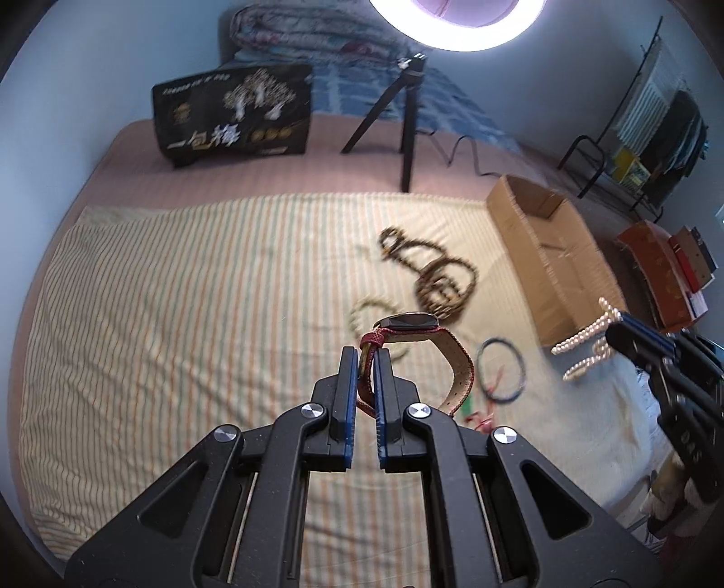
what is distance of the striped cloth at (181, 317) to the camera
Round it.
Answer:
Approx. 22cm.
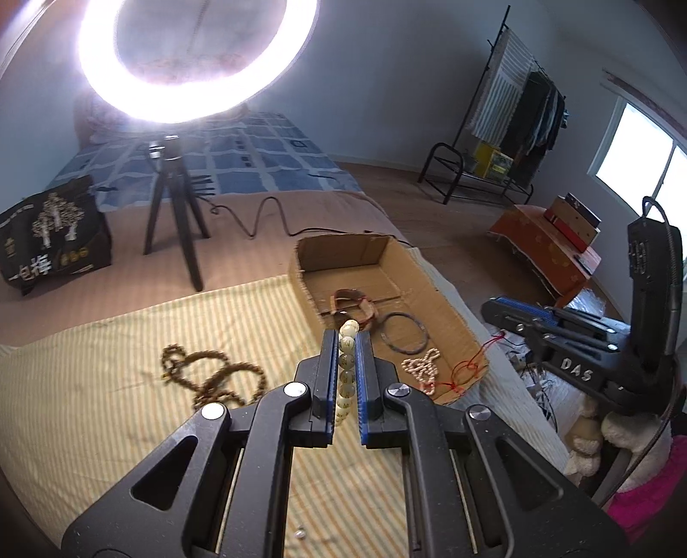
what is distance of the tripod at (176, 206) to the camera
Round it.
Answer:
Approx. 27cm.
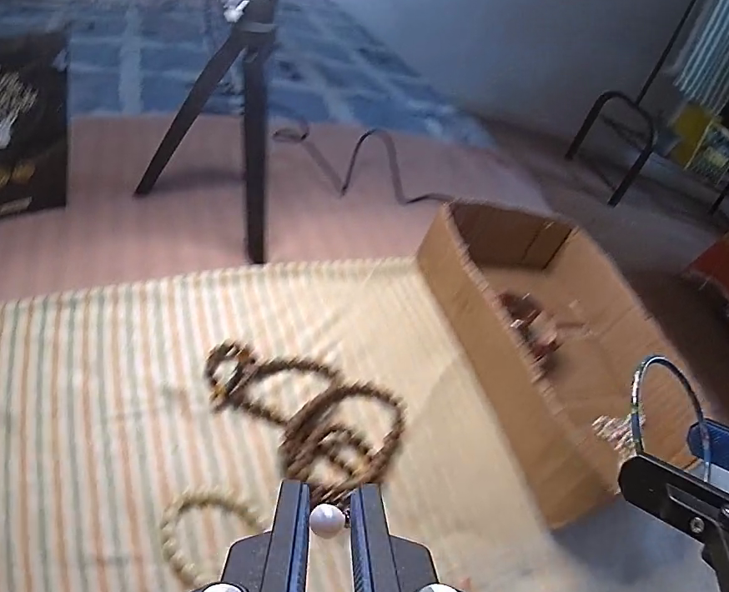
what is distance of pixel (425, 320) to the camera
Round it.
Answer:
Approx. 39cm.
